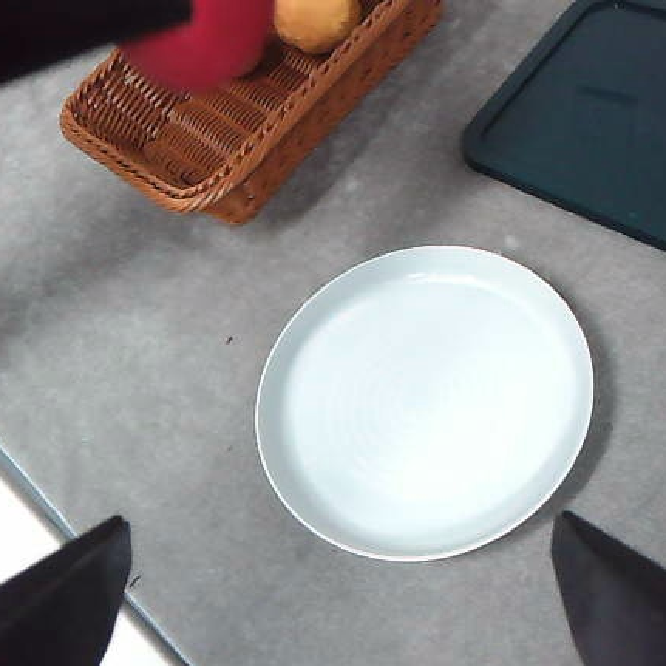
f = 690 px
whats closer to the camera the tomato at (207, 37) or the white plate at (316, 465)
The tomato

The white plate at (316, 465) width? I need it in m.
0.185 m

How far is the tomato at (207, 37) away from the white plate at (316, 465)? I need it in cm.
22.2 cm

